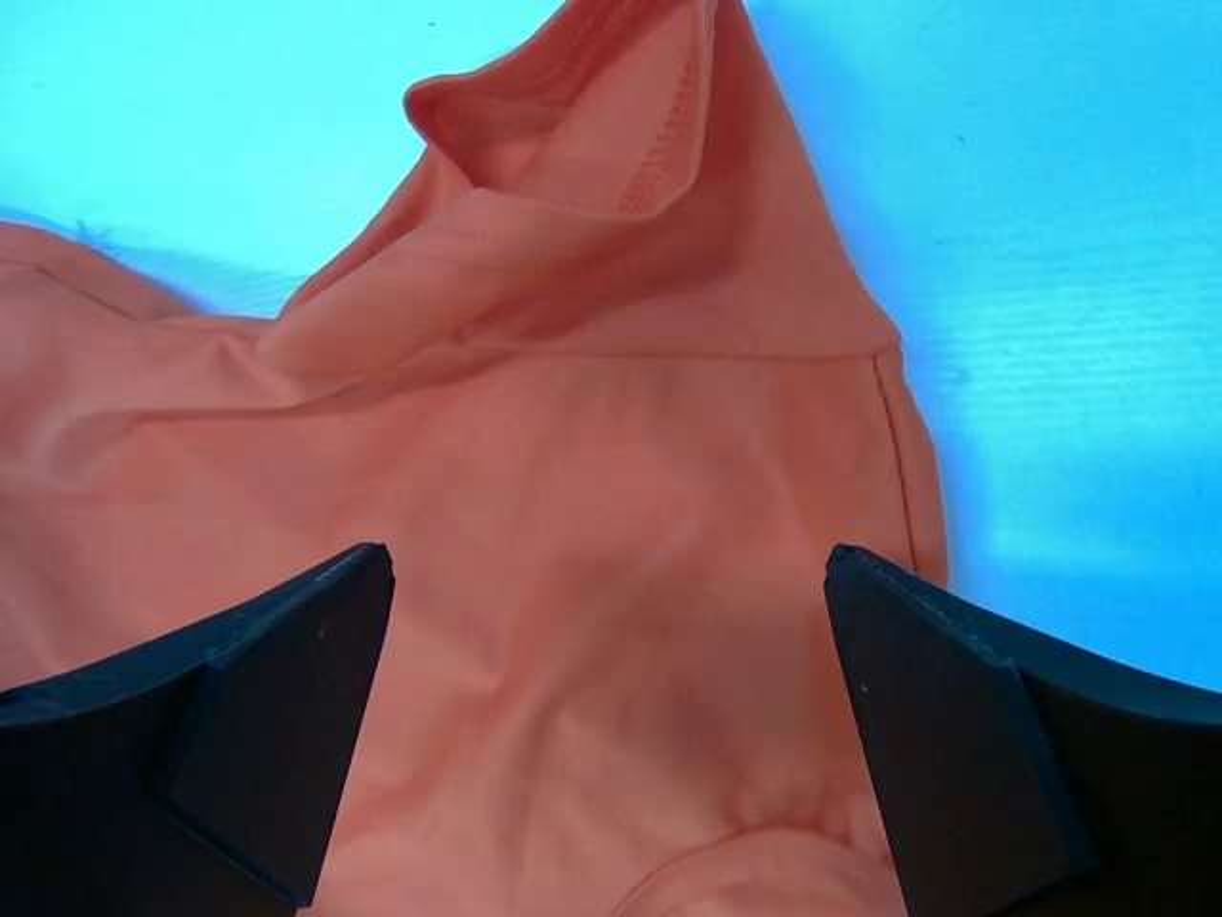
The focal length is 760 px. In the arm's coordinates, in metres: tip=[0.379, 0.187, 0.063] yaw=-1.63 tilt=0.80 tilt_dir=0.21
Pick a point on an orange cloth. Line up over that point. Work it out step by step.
Orange cloth: pixel (596, 377)
Going straight down, the gripper lands at: (660, 515)
Error right in the image ≈ -0.017 m
Error up in the image ≈ 0.037 m
Image right, in the arm's axes = (cos(yaw), sin(yaw)) = (cos(-1.63), sin(-1.63)) = (-0.059, -0.998)
Image up, in the arm's axes = (-sin(yaw), cos(yaw)) = (0.998, -0.059)
Move = error right × image right + error up × image up = -0.017 × (-0.059, -0.998) + 0.037 × (0.998, -0.059) = (0.038, 0.015) m
Target = tip + move = (0.379, 0.187) + (0.038, 0.015) = (0.417, 0.202) m
Length of the move = √(0.038² + 0.015²) = 0.041 m
Lined up before the move (within 0.02 m)? 0.041 ≥ 0.02, so no
